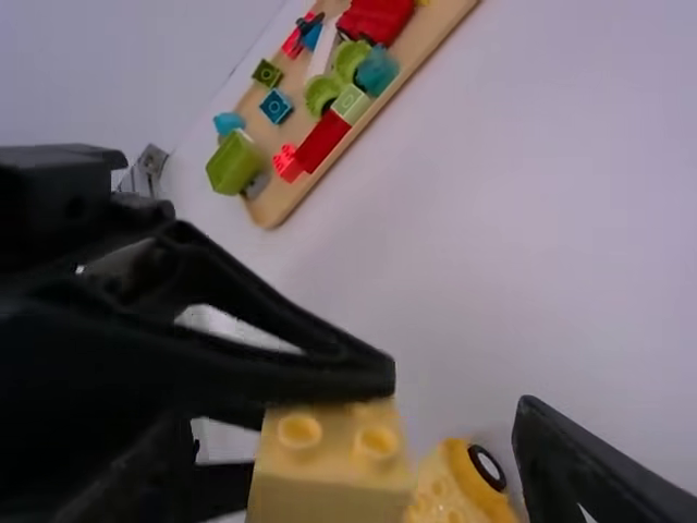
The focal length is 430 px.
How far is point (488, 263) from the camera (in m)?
0.295
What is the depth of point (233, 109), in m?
0.611
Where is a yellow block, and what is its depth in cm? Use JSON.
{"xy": [331, 470], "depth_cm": 7.9}
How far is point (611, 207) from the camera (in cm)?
25.6
